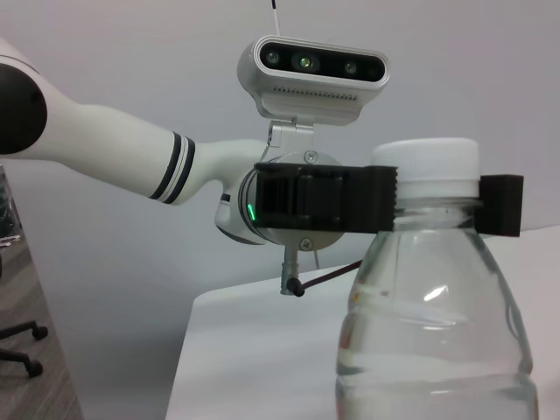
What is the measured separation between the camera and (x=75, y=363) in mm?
816

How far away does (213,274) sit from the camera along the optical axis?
797 millimetres

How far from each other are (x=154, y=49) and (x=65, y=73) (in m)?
0.123

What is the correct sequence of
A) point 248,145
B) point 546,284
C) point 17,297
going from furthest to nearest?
point 17,297, point 546,284, point 248,145

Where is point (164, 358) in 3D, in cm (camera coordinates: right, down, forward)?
(-18.8, 22.8, 82.7)

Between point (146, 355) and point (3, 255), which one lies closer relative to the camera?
point (146, 355)

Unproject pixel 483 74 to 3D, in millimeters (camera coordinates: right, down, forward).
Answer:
(279, -193, 757)

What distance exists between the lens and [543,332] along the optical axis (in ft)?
1.770

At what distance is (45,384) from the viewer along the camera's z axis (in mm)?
1778

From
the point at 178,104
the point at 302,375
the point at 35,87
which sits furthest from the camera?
the point at 178,104

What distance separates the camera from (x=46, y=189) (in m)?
0.742

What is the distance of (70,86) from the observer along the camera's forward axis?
0.723 m

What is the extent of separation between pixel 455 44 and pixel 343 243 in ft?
1.081

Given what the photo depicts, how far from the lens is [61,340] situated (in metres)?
0.801

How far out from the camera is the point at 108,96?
0.733m

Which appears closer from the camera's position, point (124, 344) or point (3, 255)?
point (124, 344)

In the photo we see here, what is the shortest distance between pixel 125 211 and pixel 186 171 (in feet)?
1.213

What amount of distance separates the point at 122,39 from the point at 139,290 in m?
0.356

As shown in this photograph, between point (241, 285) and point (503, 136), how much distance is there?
44.3 centimetres

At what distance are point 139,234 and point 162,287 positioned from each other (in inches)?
3.49

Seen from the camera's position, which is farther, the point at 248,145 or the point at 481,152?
the point at 481,152

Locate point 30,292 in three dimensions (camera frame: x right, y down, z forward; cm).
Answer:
(-121.5, 38.6, 253.9)

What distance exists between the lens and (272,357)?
22.67 inches
